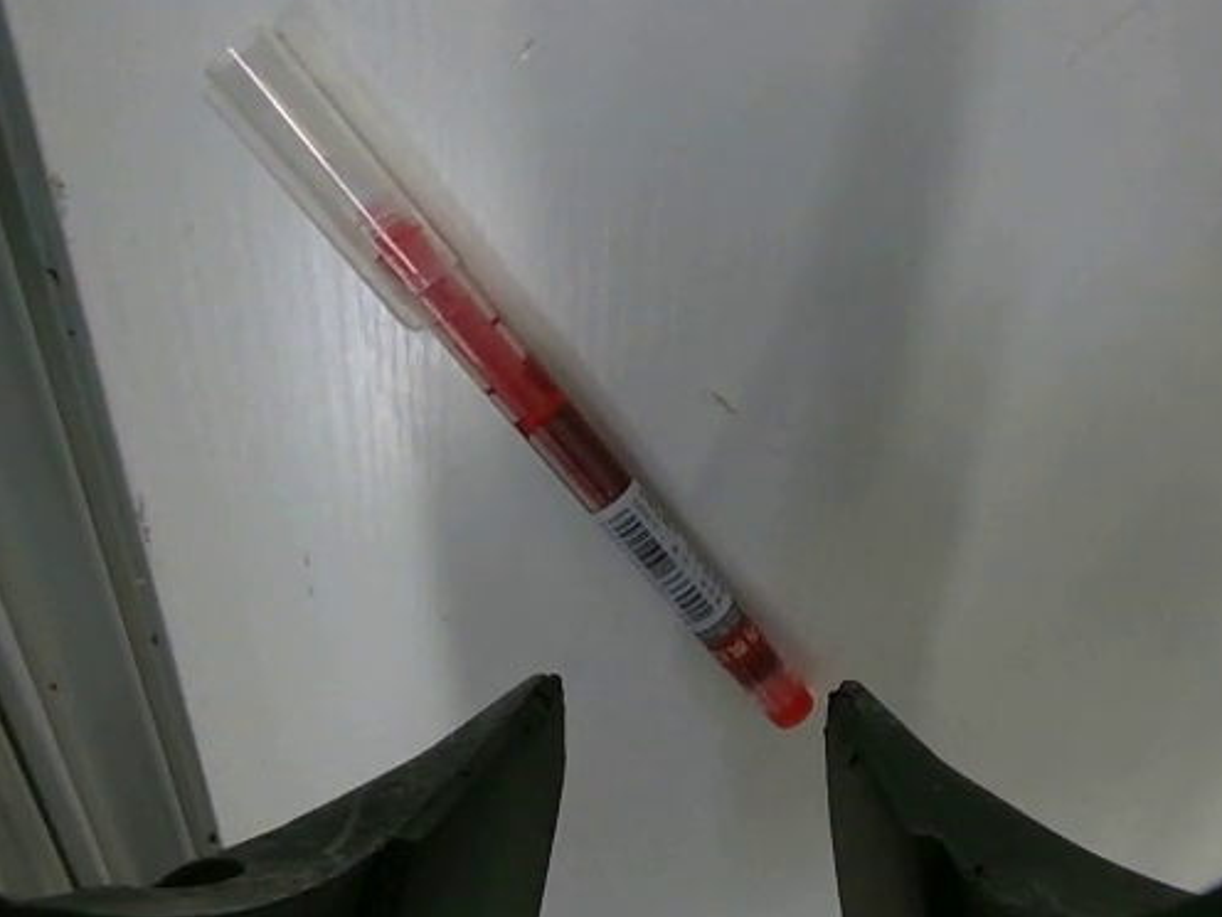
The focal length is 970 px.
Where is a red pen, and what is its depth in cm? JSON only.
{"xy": [277, 87], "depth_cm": 13.8}
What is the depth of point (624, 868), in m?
0.23
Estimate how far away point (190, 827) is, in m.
0.24
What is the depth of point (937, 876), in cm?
7.5
